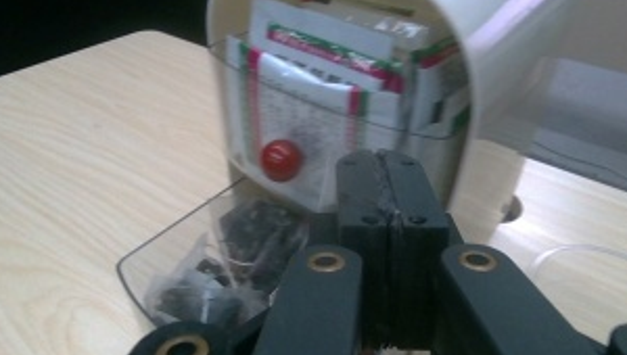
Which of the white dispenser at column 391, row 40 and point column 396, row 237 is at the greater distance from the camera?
The white dispenser at column 391, row 40.
